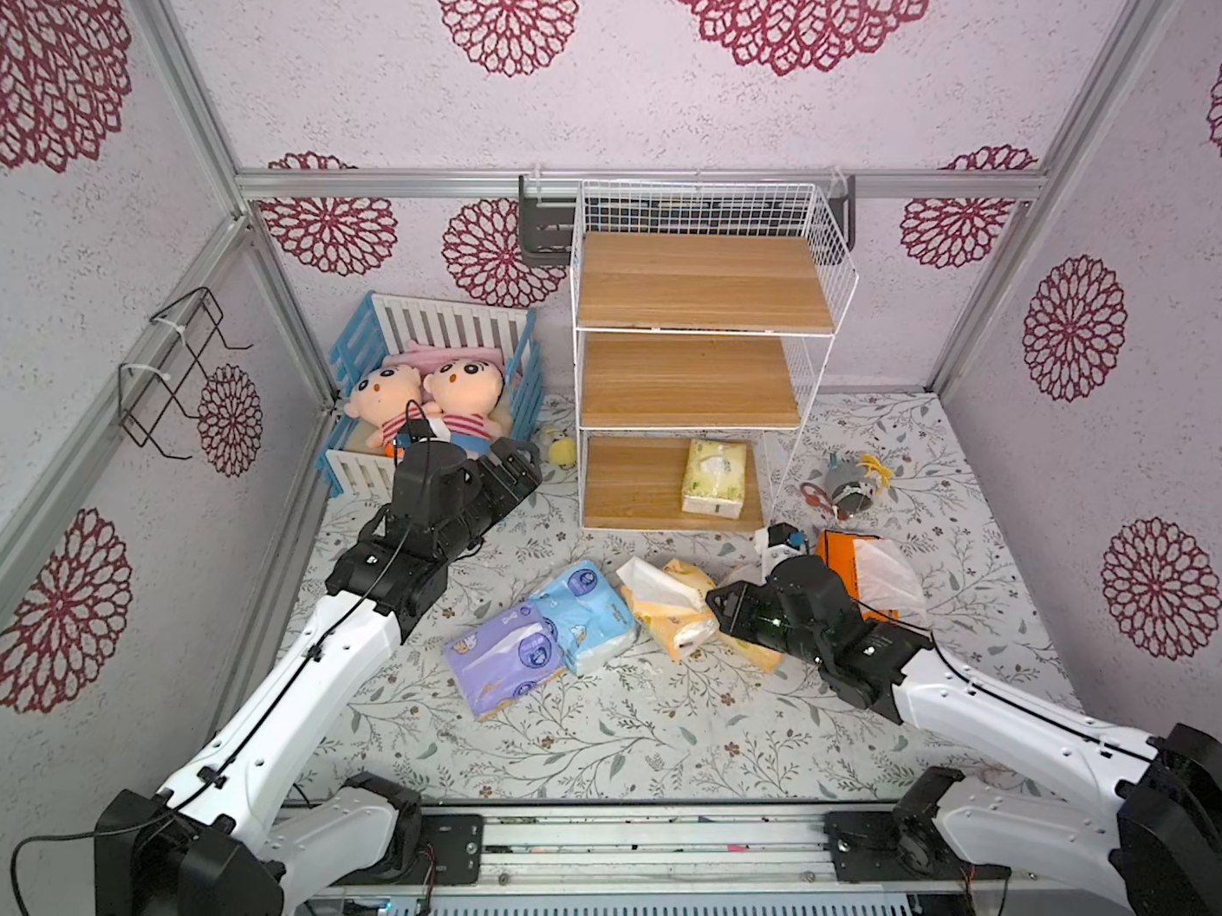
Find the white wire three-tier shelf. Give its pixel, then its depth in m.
(705, 315), 0.740 m
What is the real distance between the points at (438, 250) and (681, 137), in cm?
42.0
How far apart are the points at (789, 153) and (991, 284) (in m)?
0.434
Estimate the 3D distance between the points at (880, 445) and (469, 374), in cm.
73.2
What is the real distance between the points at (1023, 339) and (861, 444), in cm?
29.9
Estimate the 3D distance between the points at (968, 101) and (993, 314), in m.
0.371
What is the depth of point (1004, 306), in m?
1.092
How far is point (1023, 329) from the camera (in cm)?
104.8
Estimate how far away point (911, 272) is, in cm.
110.3
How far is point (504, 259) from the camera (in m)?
1.076
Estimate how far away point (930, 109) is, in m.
0.895
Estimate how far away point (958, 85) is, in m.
0.872
